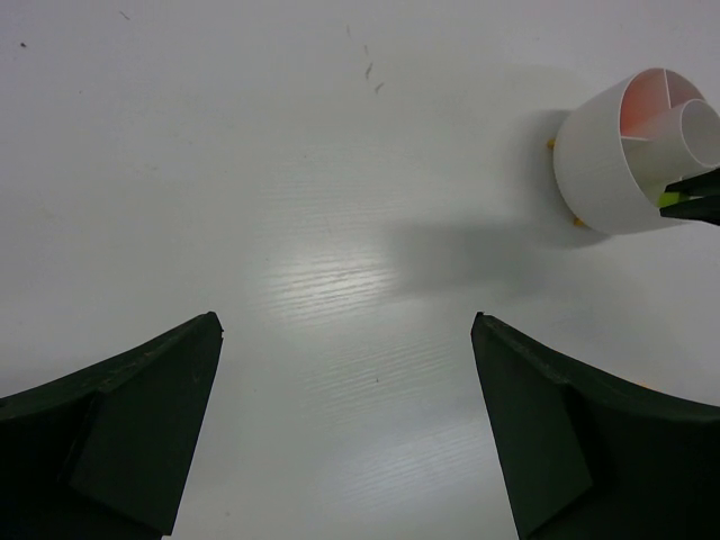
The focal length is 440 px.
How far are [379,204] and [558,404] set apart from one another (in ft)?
1.02

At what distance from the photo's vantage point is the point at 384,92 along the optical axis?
400 mm

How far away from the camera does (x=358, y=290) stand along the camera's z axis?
1.201ft

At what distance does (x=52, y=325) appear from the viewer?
0.932 ft

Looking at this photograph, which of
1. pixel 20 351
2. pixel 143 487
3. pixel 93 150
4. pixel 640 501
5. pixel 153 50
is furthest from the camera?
pixel 153 50

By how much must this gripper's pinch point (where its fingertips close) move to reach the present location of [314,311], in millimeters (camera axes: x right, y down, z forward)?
(-33, 14, 201)

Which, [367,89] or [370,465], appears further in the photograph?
[367,89]

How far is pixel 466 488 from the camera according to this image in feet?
1.25

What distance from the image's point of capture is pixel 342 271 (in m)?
0.36

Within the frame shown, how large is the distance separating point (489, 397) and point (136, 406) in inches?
3.78

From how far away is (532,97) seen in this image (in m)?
0.47

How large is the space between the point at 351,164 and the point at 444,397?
0.22 meters

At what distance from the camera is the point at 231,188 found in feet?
1.11

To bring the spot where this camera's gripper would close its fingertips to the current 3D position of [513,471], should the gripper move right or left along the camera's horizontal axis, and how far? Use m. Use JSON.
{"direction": "right", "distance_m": 0.045}

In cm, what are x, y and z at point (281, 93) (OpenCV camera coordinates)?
(-6.8, -14.6, 36.3)

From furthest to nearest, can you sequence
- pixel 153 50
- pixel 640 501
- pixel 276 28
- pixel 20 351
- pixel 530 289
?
pixel 530 289 > pixel 276 28 > pixel 153 50 > pixel 20 351 > pixel 640 501

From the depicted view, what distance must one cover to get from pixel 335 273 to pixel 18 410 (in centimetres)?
29.2

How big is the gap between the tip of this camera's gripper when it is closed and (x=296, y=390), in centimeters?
20.7

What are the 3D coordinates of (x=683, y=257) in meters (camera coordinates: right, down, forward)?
(0.387, -0.016, 0.529)

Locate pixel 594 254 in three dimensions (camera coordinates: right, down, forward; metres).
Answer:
(0.249, -0.017, 0.474)

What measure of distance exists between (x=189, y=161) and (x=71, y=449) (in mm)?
290

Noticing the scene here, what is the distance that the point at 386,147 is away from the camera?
0.39 meters

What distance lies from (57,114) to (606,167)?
438 mm

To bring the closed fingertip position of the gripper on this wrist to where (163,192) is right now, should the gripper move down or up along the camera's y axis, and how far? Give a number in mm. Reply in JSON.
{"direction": "up", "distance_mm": 75}

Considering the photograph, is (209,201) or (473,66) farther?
(473,66)

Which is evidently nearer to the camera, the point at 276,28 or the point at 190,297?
the point at 190,297

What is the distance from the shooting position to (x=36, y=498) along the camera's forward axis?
0.07m
